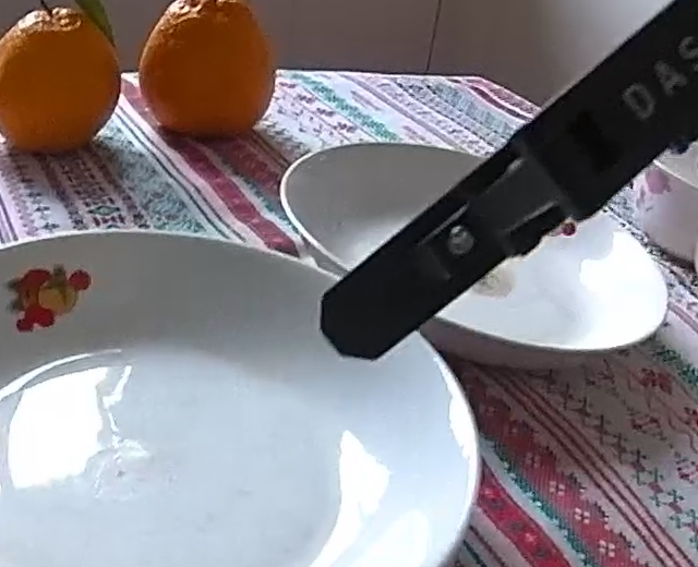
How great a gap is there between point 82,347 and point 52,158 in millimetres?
199

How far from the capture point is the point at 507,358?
11.97 inches

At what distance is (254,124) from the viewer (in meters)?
0.515

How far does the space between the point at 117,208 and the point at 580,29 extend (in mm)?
955

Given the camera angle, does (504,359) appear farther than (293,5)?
No

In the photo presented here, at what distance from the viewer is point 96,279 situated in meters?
0.276

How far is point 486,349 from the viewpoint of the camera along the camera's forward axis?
0.298 meters

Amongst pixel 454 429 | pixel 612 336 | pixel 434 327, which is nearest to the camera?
pixel 454 429

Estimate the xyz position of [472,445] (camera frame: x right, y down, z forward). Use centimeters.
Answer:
(3.4, 4.3, 21.7)

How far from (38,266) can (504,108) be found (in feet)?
1.630

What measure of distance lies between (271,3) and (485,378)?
1.012 metres

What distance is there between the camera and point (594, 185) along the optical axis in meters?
0.139

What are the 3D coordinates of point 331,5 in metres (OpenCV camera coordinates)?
(-0.013, -0.447, 1.262)

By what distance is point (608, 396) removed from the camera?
33.0 cm

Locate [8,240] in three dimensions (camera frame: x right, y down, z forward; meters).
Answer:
(-0.152, -0.022, 0.344)

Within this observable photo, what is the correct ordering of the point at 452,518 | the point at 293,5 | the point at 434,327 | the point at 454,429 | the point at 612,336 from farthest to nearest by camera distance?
the point at 293,5, the point at 612,336, the point at 434,327, the point at 454,429, the point at 452,518

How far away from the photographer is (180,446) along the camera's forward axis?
0.239 m

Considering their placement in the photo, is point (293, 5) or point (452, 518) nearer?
point (452, 518)

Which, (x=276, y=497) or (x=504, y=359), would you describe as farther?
(x=504, y=359)

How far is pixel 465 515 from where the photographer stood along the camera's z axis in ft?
0.615

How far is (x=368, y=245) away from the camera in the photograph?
386 mm

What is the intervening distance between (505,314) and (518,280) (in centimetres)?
3.7

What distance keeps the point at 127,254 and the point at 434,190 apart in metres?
0.199
